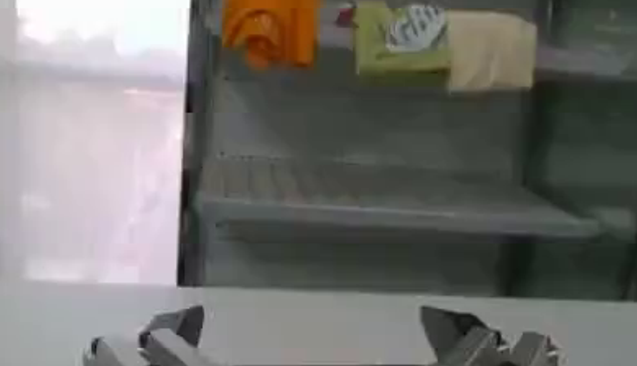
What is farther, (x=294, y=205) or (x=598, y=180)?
(x=598, y=180)

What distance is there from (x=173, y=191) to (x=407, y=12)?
3.041 ft

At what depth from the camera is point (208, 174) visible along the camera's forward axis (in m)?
1.280

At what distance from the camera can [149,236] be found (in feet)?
5.553

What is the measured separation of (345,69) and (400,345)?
105.1 centimetres

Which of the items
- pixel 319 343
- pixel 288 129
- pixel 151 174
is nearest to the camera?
pixel 319 343

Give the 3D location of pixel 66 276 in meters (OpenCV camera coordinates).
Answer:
(-0.823, 0.306, 1.698)

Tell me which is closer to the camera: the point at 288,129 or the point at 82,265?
the point at 288,129

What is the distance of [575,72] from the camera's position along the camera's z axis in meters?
1.193

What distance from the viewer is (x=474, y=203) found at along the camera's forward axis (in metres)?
1.311

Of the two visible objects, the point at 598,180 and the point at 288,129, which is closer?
the point at 598,180

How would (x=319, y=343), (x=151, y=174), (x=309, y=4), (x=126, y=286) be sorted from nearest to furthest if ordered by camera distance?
(x=319, y=343) → (x=126, y=286) → (x=309, y=4) → (x=151, y=174)

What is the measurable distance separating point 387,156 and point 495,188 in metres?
0.300

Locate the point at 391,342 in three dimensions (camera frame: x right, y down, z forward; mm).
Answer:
(67, 150, 513)

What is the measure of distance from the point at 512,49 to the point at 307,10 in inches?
16.94

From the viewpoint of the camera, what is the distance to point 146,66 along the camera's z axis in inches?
61.88

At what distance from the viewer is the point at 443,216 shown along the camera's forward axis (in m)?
1.189

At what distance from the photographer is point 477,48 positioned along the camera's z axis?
1.116m

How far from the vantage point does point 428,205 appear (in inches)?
49.18

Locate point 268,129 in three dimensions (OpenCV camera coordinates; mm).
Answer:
(-138, -144, 1465)

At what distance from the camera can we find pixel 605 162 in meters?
1.281

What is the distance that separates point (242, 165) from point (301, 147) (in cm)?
18.5

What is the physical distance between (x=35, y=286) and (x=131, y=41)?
1.182 meters
